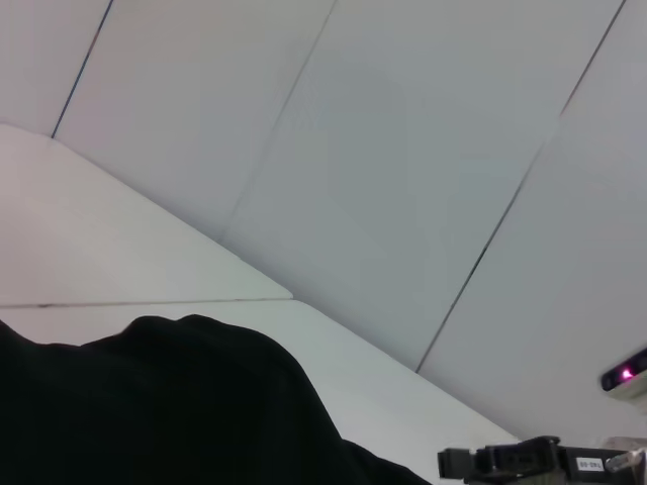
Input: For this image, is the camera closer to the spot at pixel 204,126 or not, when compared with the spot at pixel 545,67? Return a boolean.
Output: false
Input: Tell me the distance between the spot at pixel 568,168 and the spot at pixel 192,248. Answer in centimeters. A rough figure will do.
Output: The distance is about 52 cm.
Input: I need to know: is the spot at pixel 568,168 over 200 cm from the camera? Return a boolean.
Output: false
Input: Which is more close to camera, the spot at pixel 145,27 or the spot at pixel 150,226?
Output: The spot at pixel 150,226 is the nearer one.
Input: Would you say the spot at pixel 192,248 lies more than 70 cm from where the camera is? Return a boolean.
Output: true
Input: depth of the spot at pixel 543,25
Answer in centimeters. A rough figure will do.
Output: Approximately 82 cm.
